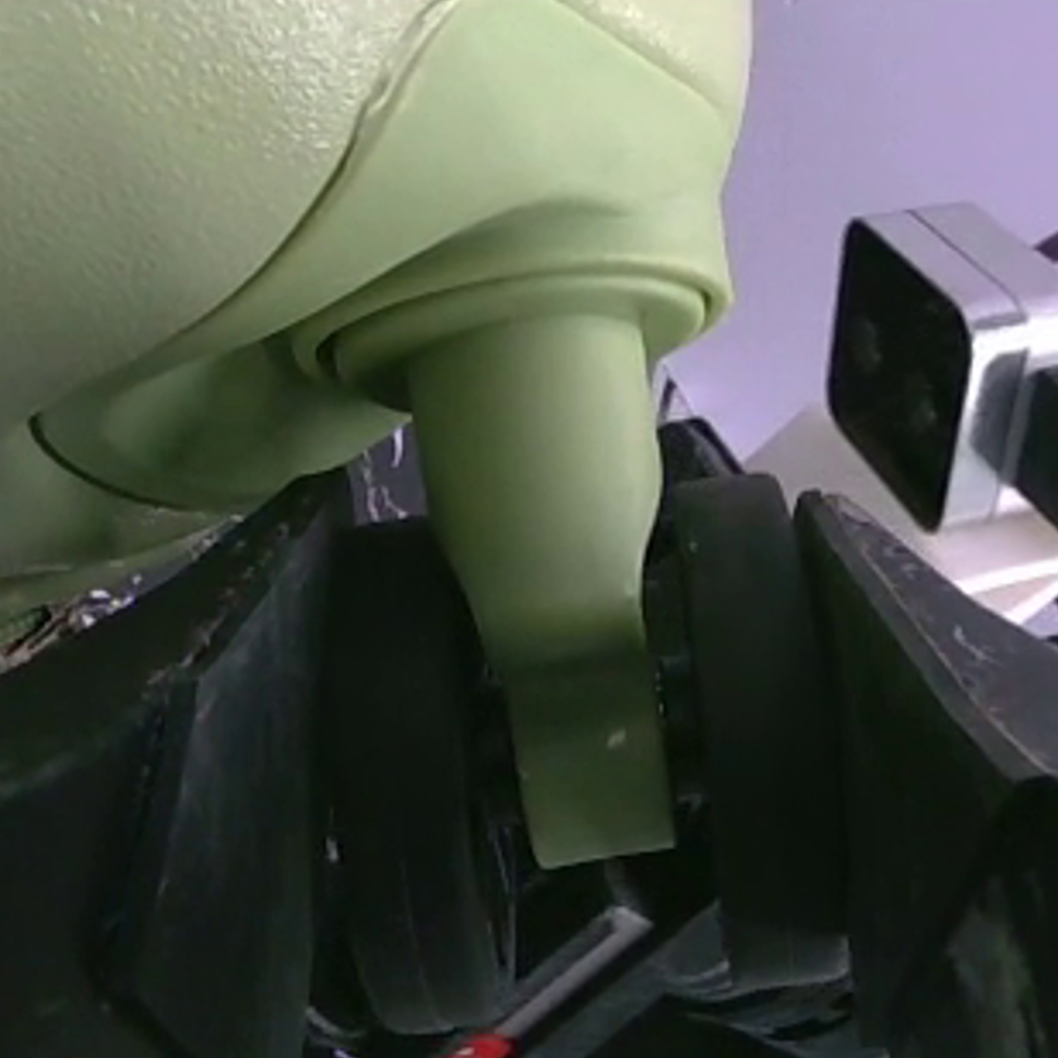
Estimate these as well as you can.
Input: how long the small wheel at pixel (424, 881) is?
a. 11 cm b. 5 cm c. 16 cm d. 7 cm
Output: b
Input: Exceeds 2.4 cm in width: the small wheel at pixel (424, 881)?
a. Yes b. No
Output: b
Input: What's the distance from my viewpoint to the small wheel at pixel (424, 881)?
a. 55 cm b. 6 cm c. 26 cm d. 12 cm
Output: d
